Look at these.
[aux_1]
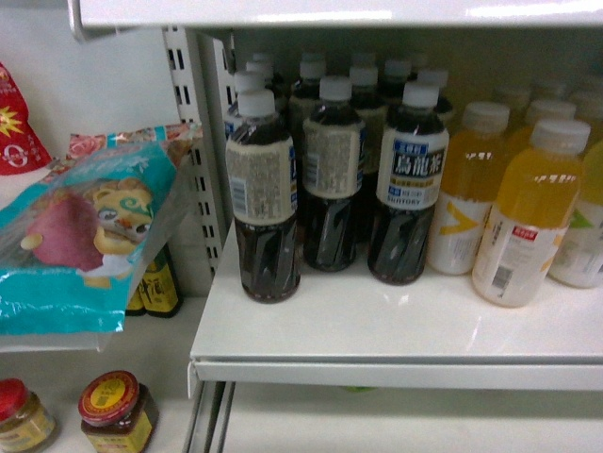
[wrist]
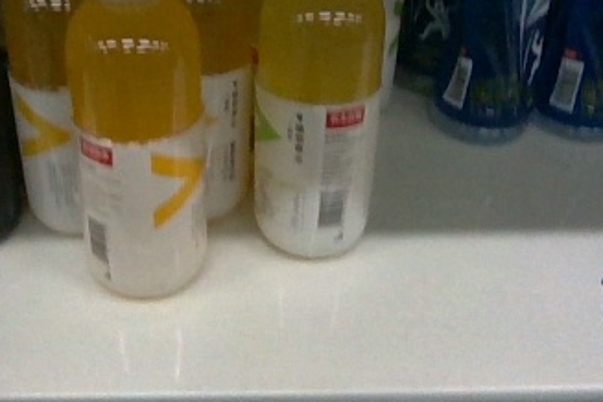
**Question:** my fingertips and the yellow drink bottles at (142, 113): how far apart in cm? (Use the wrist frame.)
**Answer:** 23.1 cm

